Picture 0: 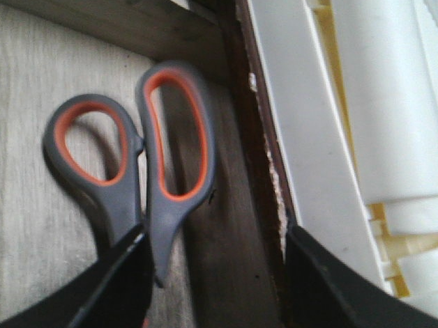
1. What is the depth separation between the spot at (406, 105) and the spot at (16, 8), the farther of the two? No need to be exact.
about 4 cm
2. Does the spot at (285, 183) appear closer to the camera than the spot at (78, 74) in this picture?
yes
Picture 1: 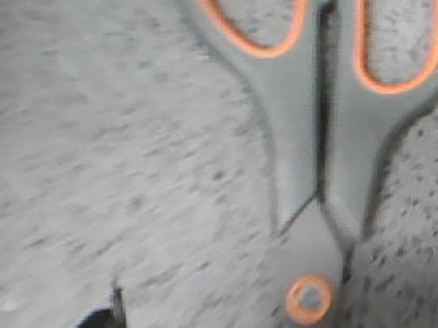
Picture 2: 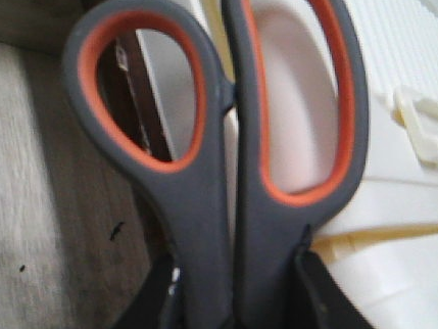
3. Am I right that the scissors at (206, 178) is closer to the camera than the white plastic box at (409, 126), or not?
yes
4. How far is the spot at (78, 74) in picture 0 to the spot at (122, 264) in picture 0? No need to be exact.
about 13 cm
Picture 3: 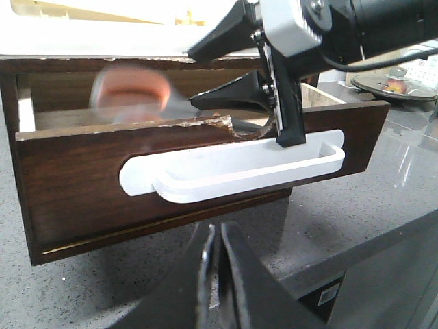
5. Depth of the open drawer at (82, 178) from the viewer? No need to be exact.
about 22 cm
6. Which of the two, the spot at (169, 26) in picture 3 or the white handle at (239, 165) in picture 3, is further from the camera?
the spot at (169, 26) in picture 3
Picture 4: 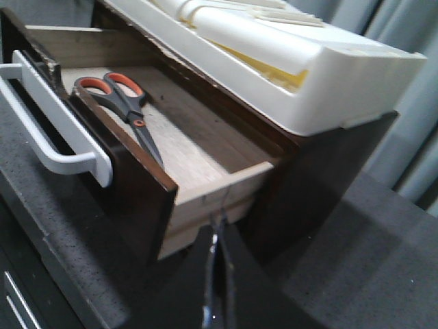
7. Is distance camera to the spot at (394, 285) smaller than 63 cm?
yes
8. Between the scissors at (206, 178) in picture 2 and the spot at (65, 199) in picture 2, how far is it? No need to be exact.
about 13 cm
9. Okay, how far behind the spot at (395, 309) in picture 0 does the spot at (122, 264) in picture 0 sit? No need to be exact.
about 2 cm
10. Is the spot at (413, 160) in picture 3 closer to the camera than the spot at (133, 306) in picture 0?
no
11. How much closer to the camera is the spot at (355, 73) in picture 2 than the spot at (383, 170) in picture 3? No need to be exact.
51 cm
